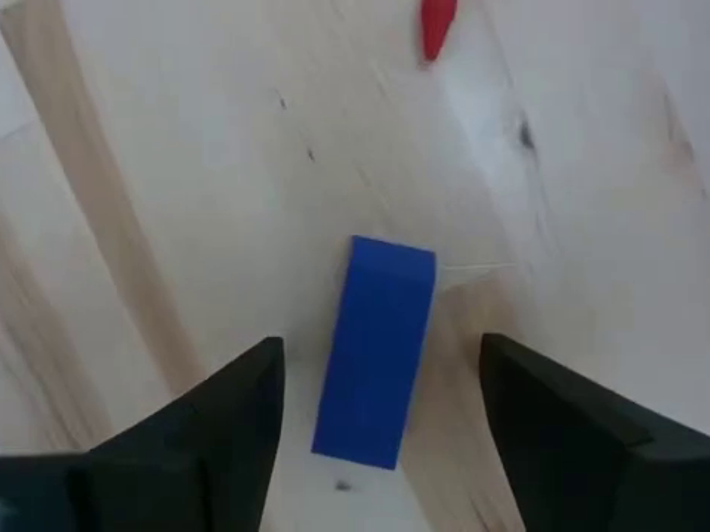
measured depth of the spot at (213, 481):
6.0 centimeters.
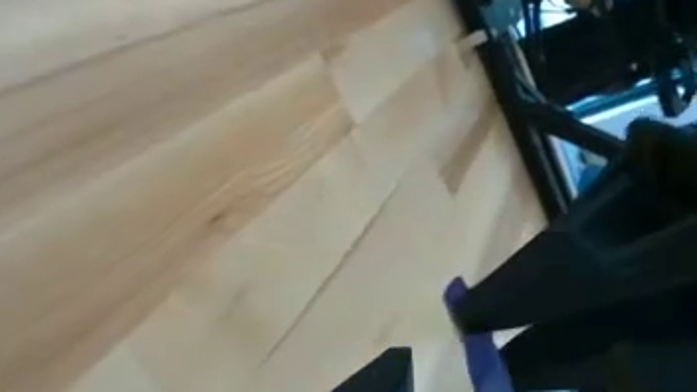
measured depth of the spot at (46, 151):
20.4 centimeters.
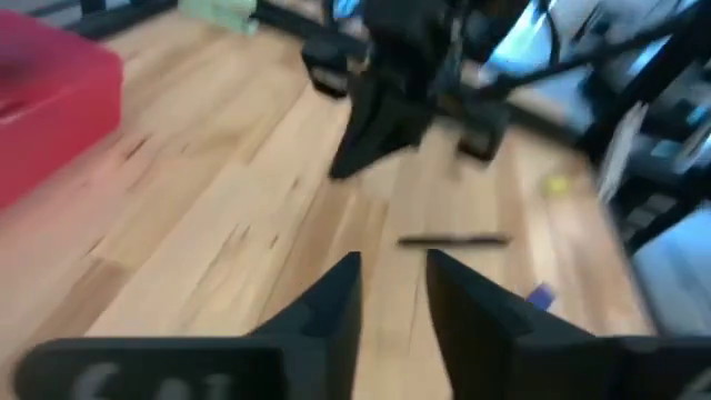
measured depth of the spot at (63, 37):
32.6 centimeters.
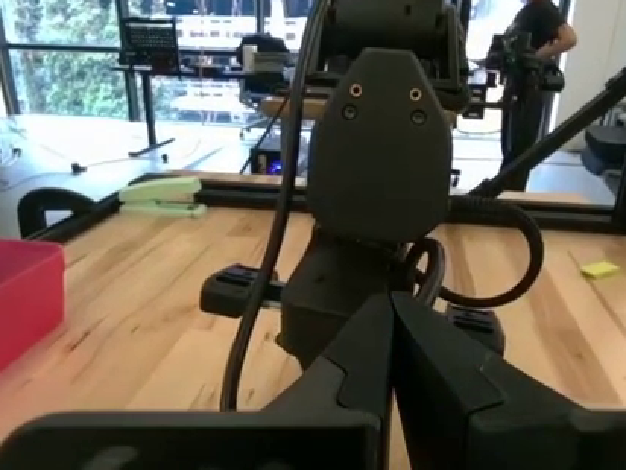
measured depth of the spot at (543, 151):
63.4 centimeters.
